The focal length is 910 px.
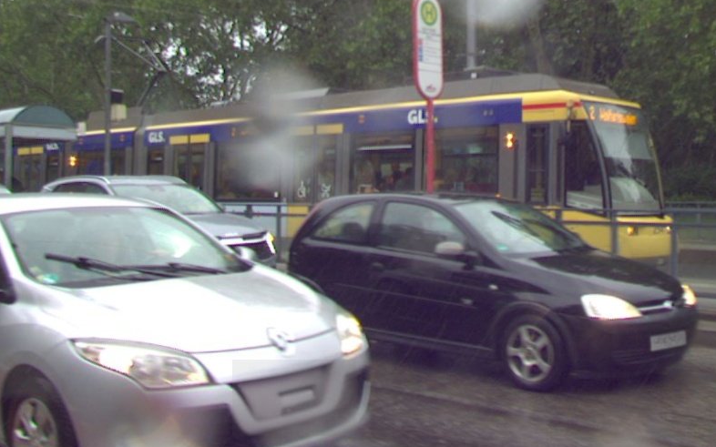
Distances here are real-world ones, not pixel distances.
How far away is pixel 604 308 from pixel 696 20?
959 inches

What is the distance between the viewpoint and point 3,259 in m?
5.05

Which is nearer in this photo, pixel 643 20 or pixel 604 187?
pixel 604 187

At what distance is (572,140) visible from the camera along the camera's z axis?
1378cm

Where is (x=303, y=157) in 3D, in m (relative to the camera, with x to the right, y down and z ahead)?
(-1.01, -1.24, 17.71)

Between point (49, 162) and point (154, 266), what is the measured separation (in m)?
20.5

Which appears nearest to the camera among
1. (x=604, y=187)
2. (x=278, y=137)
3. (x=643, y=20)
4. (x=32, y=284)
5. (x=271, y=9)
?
(x=32, y=284)

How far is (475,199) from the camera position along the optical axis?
15.5 metres

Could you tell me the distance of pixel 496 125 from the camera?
1437 centimetres

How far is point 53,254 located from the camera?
7138 mm

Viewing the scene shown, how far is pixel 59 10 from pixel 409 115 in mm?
40404

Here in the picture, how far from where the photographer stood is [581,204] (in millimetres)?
13545

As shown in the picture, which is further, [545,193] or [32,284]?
[545,193]

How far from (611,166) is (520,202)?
5.21 feet

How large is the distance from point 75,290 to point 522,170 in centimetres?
861

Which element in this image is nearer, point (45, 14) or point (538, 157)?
point (538, 157)

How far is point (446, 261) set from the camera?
271 inches

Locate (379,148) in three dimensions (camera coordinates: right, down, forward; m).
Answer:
(0.42, -1.32, 16.42)

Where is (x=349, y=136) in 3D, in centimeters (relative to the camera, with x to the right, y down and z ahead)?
(-12, -158, 1670)

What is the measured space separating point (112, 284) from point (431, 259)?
3172 mm

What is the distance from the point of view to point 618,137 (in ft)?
48.6

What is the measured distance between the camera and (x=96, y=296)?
5894 millimetres

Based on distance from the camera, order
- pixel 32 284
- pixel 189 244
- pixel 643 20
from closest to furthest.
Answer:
pixel 32 284
pixel 189 244
pixel 643 20
